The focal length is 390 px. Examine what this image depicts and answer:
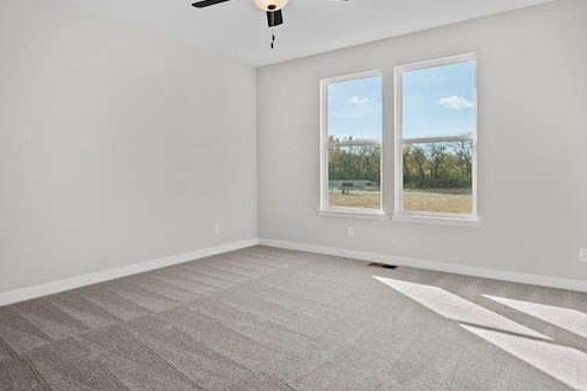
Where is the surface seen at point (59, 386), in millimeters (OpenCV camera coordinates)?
(-1233, 1006, 2023)

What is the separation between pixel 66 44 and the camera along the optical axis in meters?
3.57

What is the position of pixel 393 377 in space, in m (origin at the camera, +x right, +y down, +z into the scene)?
(0.55, 1.00, 2.23)

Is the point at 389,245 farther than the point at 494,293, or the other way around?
the point at 389,245

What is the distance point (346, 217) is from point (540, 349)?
9.19 feet

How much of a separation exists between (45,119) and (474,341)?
394 cm

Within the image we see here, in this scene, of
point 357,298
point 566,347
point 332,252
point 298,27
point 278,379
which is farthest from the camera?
point 332,252

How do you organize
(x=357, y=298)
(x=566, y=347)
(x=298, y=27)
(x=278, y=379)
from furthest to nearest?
(x=298, y=27) > (x=357, y=298) > (x=566, y=347) > (x=278, y=379)

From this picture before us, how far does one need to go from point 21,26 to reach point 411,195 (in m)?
4.37

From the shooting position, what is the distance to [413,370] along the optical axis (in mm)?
2311

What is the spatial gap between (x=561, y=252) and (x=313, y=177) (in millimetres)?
2885

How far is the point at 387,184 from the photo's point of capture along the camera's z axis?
4.85m

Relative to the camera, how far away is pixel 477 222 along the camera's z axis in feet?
14.0

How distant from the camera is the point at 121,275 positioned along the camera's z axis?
412 cm

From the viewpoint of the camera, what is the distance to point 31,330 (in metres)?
2.72

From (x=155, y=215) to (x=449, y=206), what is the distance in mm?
3372

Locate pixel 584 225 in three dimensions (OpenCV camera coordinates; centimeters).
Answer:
(265, 26, 376)

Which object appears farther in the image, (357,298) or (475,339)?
(357,298)

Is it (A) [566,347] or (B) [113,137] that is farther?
(B) [113,137]

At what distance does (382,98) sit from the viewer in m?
4.87

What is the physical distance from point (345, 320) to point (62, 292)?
2615 millimetres

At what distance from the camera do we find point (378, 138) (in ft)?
16.3

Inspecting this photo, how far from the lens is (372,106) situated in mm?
5021
